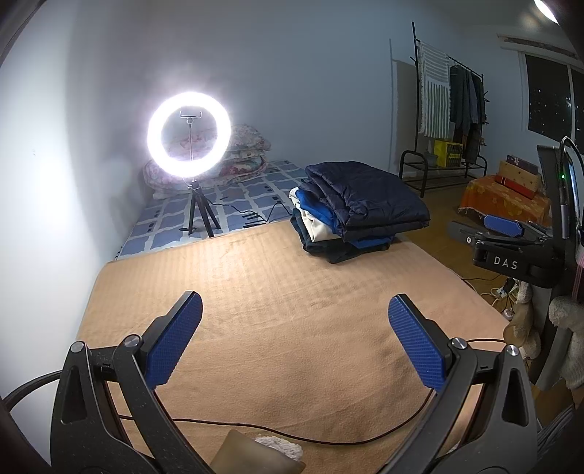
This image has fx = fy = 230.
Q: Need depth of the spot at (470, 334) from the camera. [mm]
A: Depth: 300 millimetres.
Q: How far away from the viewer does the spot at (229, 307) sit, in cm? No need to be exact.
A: Roughly 42 centimetres from the viewpoint.
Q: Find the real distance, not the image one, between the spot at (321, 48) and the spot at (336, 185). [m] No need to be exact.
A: Close to 1.53 metres.
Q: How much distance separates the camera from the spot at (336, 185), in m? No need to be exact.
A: It's roughly 0.54 metres from the lens.
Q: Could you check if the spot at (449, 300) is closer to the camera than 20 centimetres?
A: no
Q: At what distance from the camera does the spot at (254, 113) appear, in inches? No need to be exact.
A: 56 inches, roughly.
